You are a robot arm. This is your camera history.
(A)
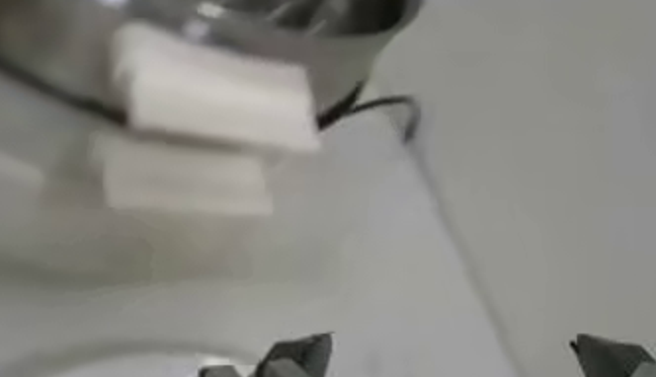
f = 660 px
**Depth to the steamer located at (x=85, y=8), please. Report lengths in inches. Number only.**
10

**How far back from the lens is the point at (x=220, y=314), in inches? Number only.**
17

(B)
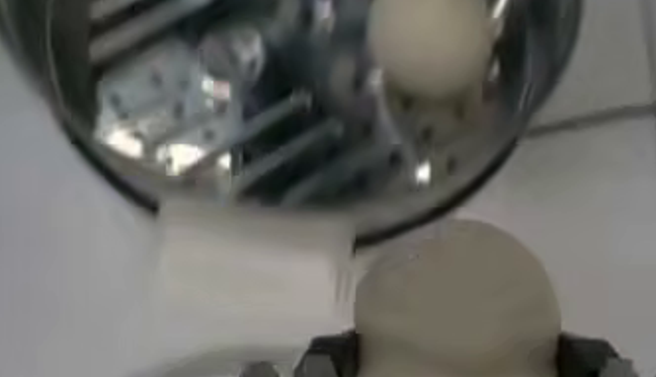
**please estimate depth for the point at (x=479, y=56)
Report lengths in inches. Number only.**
14

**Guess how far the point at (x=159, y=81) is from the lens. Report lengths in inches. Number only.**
15

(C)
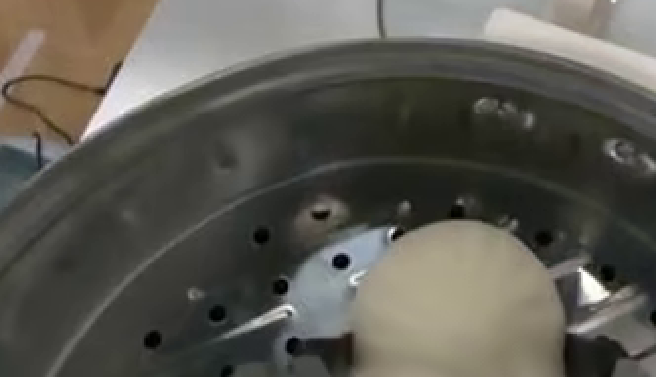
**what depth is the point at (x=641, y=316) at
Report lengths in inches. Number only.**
9

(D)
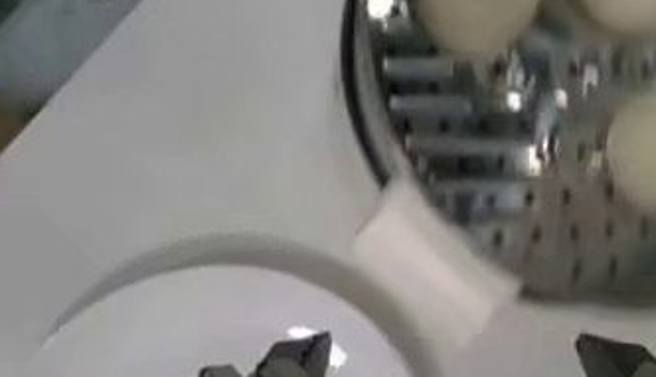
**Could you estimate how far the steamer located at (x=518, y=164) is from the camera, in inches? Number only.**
15

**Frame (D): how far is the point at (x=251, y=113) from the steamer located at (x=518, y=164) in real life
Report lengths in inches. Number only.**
9

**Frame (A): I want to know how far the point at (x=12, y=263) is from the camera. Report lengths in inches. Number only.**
16

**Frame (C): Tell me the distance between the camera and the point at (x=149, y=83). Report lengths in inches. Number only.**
19

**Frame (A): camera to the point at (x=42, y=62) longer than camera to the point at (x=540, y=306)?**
no

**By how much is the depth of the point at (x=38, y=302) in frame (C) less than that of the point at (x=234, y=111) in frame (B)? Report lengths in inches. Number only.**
6

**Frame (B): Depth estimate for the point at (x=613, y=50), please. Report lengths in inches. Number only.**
22

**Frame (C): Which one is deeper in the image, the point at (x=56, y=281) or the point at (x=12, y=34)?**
point at (x=12, y=34)

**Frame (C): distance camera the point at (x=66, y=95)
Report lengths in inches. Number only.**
55

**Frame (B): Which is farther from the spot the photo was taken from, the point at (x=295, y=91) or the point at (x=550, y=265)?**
point at (x=550, y=265)

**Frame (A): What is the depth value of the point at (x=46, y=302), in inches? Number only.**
15

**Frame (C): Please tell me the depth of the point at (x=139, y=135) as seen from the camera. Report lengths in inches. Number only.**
8

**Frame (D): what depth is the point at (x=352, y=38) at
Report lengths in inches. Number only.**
14

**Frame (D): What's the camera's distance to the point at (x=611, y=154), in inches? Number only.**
15

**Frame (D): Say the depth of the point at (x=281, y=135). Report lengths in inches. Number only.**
21

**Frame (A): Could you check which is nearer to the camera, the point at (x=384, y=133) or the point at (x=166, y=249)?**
point at (x=166, y=249)

